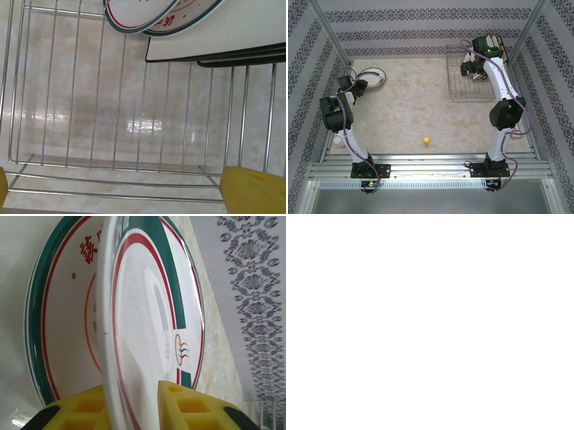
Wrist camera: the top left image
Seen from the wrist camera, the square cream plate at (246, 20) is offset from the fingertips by 0.110m right.
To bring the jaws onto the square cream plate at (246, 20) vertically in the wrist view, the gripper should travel 0.050m up.
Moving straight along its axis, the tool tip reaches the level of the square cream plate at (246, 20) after 0.119m.
